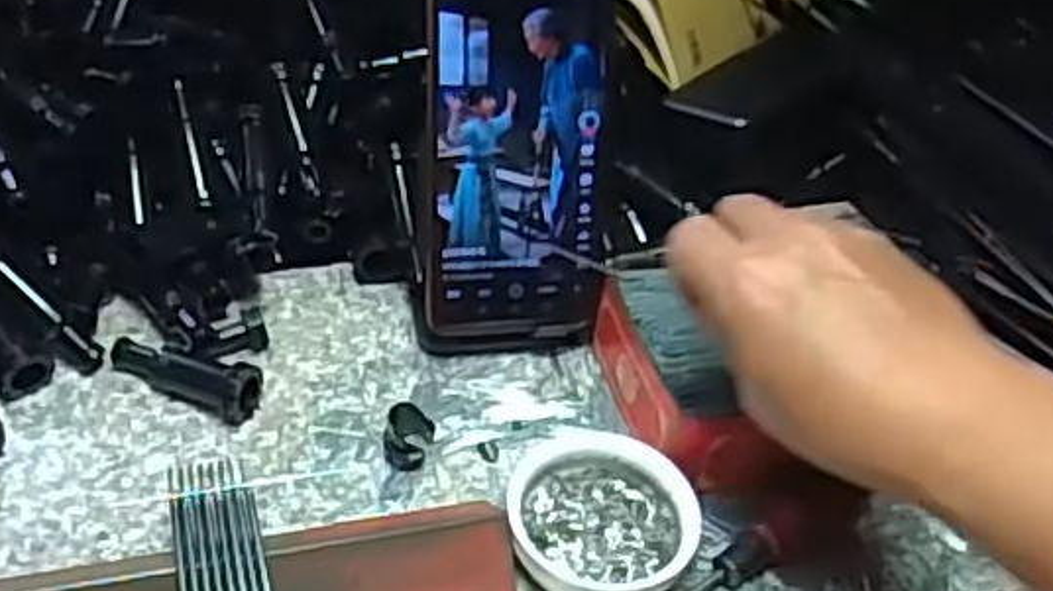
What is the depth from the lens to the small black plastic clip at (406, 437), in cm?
46.6
